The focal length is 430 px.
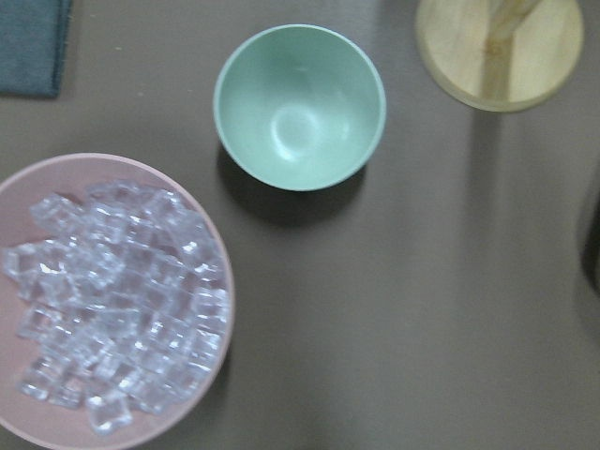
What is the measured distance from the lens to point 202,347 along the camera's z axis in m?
0.325

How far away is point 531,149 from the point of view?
0.390 meters

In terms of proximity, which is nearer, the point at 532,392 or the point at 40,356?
the point at 40,356

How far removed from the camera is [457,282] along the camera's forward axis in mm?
380

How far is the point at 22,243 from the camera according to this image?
0.332m

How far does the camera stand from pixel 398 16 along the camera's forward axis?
40.5cm

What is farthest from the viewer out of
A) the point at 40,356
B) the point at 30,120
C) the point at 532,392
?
the point at 30,120

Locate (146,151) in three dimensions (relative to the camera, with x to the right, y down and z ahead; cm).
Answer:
(-14.2, -6.6, 39.8)

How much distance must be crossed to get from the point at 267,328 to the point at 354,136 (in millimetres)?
182

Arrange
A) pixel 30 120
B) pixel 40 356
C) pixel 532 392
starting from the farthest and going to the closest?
pixel 30 120, pixel 532 392, pixel 40 356

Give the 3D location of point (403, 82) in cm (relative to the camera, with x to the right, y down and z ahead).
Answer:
(9.4, -13.0, 39.9)

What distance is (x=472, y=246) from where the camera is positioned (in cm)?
38.3

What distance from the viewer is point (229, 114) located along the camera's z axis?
1.199 feet

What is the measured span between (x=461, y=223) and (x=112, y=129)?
328 millimetres

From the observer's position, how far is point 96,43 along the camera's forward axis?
0.409 metres

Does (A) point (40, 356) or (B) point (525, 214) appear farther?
(B) point (525, 214)

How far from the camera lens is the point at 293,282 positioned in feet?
1.256

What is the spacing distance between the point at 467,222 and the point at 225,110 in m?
0.231

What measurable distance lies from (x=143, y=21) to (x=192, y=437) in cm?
38.2

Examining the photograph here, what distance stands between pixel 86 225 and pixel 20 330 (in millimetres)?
96

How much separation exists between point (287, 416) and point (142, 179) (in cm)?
23.1

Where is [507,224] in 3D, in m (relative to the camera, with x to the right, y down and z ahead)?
(0.183, 0.001, 0.384)

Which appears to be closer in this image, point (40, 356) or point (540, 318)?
point (40, 356)
